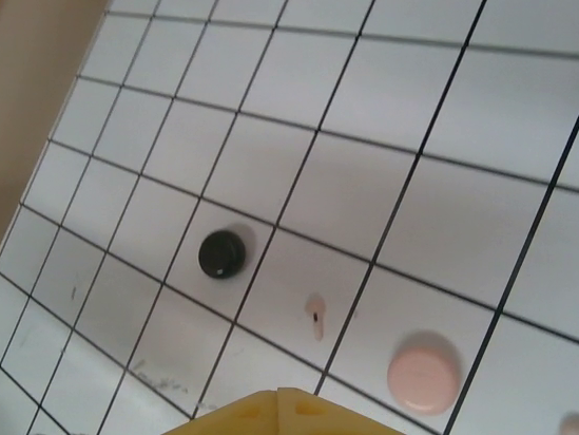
Q1. farther from camera: the desk seen at (x=459, y=106) or the round pink case seen at (x=424, y=372)?
Options: the round pink case | the desk
A1. the desk

Q2. Any idea how wide the black case seen at (x=222, y=254) is?
Options: 5 cm | 9 cm
A2. 5 cm

Q3. Tell me the distance from the viewpoint to the black case seen at (x=222, y=254).
Options: 58 cm | 27 cm | 40 cm
A3. 40 cm

Q4. Work out how far the black case seen at (x=222, y=254) is from the round pink case seen at (x=424, y=372).
Options: 20 cm | 45 cm | 99 cm | 217 cm
A4. 20 cm

